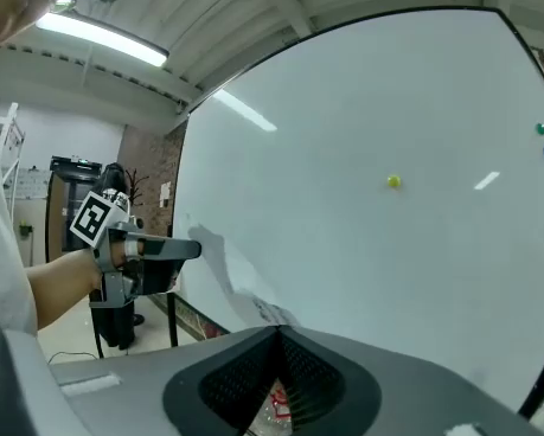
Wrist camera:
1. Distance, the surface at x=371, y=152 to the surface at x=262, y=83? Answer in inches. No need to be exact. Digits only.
14
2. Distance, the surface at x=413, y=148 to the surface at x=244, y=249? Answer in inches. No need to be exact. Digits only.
15
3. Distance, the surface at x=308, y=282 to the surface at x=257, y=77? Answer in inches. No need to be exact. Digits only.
21
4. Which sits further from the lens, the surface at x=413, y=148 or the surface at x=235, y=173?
surface at x=235, y=173
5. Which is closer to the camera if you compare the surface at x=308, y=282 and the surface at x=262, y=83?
surface at x=308, y=282
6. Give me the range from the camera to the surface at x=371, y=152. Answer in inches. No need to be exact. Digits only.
10
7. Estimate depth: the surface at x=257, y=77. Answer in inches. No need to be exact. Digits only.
18
